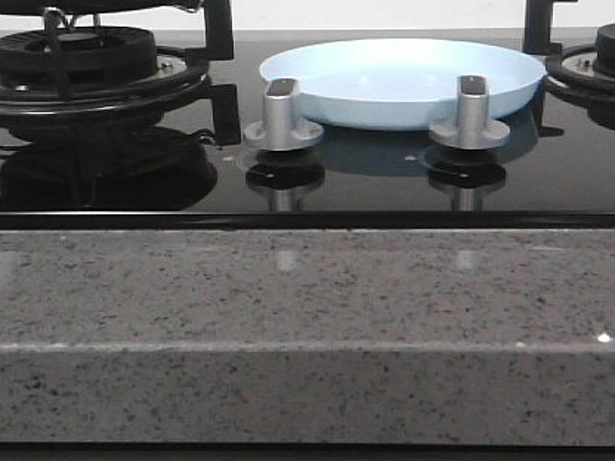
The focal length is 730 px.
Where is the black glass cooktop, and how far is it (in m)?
(566, 163), 0.835 m
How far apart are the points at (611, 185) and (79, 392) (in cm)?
72.8
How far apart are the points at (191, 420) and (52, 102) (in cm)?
29.1
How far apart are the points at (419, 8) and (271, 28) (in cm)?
16.1
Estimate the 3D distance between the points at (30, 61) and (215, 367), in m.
0.333
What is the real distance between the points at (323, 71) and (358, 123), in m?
0.148
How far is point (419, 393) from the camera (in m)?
0.240
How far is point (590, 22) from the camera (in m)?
0.780
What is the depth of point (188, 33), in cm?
79.4
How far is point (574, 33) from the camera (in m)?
0.783
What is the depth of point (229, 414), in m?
0.244
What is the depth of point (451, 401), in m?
0.240
